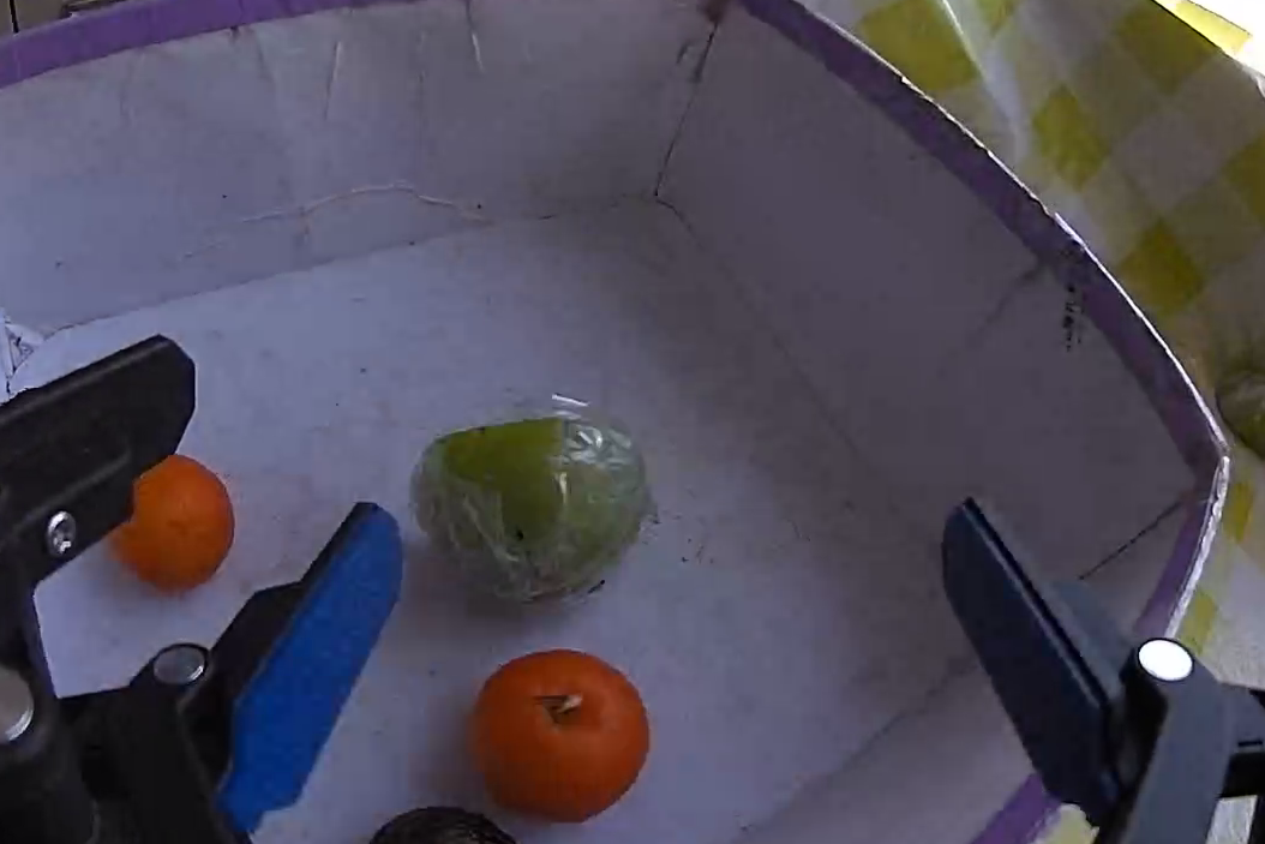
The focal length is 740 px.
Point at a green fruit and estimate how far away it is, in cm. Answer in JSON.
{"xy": [540, 501], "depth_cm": 16.8}
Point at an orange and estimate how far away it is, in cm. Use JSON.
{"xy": [180, 528], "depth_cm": 15.5}
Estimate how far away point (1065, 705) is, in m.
0.07
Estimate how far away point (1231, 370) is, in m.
0.40
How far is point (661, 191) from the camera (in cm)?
33.5
